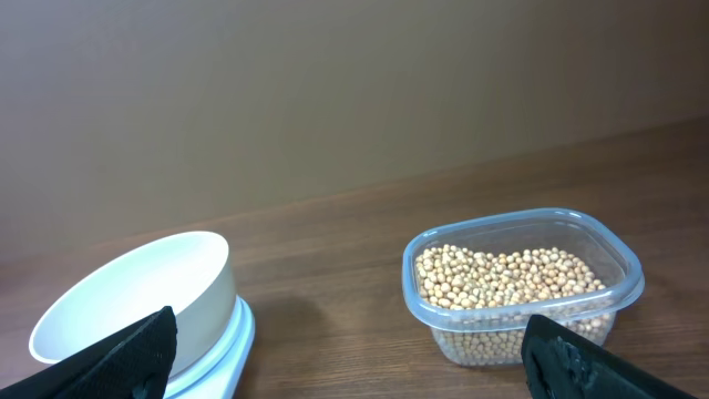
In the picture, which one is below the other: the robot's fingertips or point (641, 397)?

point (641, 397)

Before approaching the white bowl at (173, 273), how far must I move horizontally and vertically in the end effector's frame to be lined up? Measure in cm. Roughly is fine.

left: 20 cm, down: 17 cm

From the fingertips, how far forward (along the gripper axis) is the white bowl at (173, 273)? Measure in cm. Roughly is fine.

approximately 25 cm

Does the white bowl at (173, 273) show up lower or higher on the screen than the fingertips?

higher

